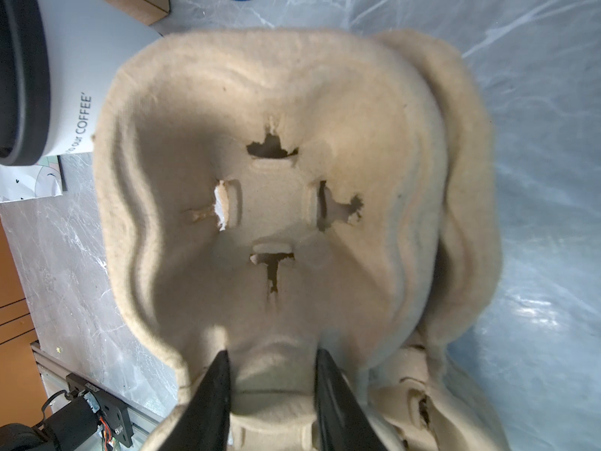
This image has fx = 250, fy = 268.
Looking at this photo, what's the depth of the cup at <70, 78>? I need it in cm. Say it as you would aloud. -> ten centimetres
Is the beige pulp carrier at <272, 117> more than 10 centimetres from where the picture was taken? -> nope
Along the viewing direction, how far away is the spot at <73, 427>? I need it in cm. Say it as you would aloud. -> thirty-seven centimetres
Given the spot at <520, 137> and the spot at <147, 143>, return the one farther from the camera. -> the spot at <520, 137>
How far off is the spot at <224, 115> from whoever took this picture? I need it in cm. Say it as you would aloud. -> eight centimetres
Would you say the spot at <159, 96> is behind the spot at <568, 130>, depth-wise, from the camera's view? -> nope
